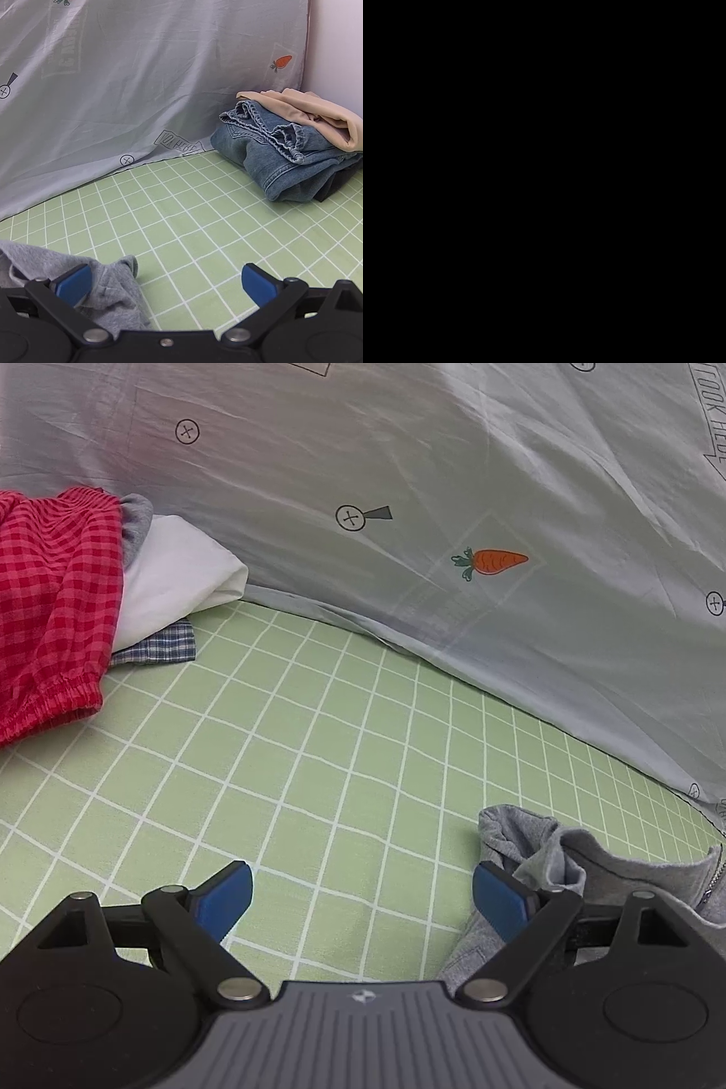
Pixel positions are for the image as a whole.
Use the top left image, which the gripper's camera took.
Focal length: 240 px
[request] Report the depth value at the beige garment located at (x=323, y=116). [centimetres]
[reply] Approximately 35.7 centimetres
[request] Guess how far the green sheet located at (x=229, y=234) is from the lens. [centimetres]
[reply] Approximately 32.8 centimetres
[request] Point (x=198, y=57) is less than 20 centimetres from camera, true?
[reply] No
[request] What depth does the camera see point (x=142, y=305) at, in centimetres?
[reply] Approximately 24.5 centimetres
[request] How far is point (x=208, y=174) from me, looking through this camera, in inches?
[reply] Approximately 18.1 inches
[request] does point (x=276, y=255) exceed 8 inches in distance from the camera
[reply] Yes
